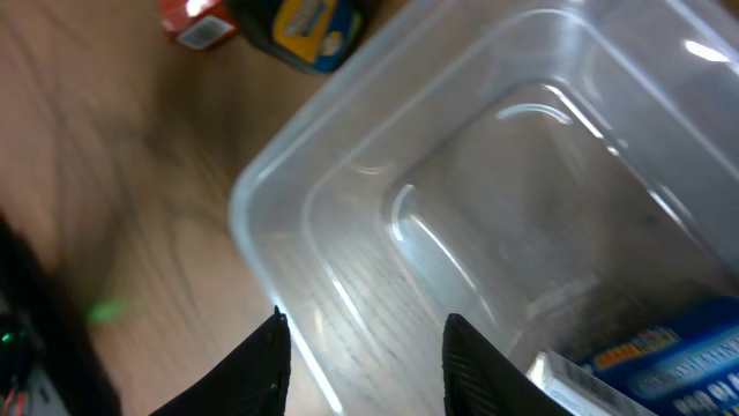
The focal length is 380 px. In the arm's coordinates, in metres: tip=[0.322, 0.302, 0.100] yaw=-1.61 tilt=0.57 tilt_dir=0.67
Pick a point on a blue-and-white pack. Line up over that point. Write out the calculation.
Blue-and-white pack: pixel (673, 368)
Where the gripper would land: (448, 272)
Error right in the picture ≈ 0.087 m
Error up in the picture ≈ -0.023 m
Picture right, in the arm's axes = (cos(yaw), sin(yaw)) = (cos(-1.61), sin(-1.61)) = (-0.039, -0.999)
Picture up, in the arm's axes = (-sin(yaw), cos(yaw)) = (0.999, -0.039)
Move = error right × picture right + error up × picture up = 0.087 × (-0.039, -0.999) + (-0.023) × (0.999, -0.039) = (-0.026, -0.086) m
Target = tip + move = (0.322, 0.302) + (-0.026, -0.086) = (0.296, 0.216) m
Length of the move = √((-0.026)² + (-0.086)²) = 0.090 m
Lined up before moving (within 0.02 m)? 0.090 ≥ 0.02, so no
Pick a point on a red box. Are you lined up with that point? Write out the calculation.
Red box: pixel (199, 23)
Where the gripper would land: (448, 272)
Error right in the picture ≈ -0.149 m
Error up in the picture ≈ 0.147 m
Picture right, in the arm's axes = (cos(yaw), sin(yaw)) = (cos(-1.61), sin(-1.61)) = (-0.039, -0.999)
Picture up, in the arm's axes = (-sin(yaw), cos(yaw)) = (0.999, -0.039)
Move = error right × picture right + error up × picture up = -0.149 × (-0.039, -0.999) + 0.147 × (0.999, -0.039) = (0.153, 0.143) m
Target = tip + move = (0.322, 0.302) + (0.153, 0.143) = (0.475, 0.445) m
Length of the move = √(0.153² + 0.143²) = 0.209 m
Lined up (within 0.02 m)? 0.209 ≥ 0.02, so no
